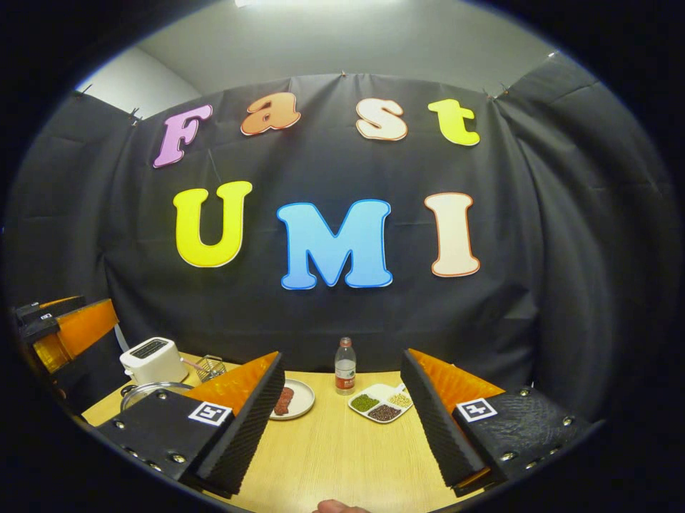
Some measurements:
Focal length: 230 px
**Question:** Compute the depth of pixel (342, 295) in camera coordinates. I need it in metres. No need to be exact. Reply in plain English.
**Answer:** 0.70 metres or so.

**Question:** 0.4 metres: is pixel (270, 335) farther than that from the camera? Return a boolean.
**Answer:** true

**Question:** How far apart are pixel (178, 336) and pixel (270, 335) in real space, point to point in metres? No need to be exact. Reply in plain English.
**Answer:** Just about 0.40 metres.

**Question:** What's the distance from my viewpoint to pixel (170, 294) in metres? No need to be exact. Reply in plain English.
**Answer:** Pixel (170, 294) sits about 0.67 metres away.

